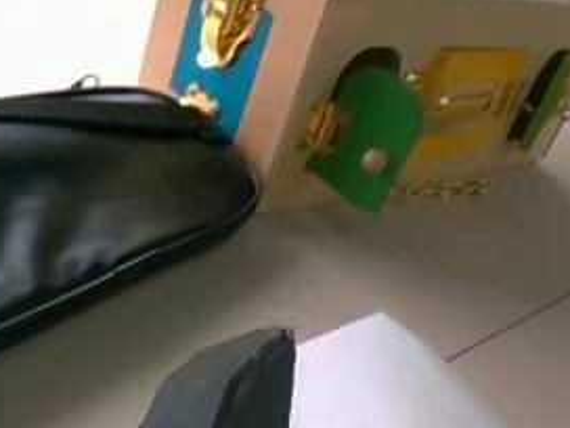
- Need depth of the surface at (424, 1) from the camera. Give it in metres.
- about 0.430 m
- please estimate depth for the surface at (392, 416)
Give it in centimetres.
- about 33.5 cm
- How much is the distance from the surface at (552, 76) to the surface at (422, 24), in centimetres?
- about 17.0 cm
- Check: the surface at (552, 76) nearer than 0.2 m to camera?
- no
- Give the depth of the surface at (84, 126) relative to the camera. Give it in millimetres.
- about 402 mm
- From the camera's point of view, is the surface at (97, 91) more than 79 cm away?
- no
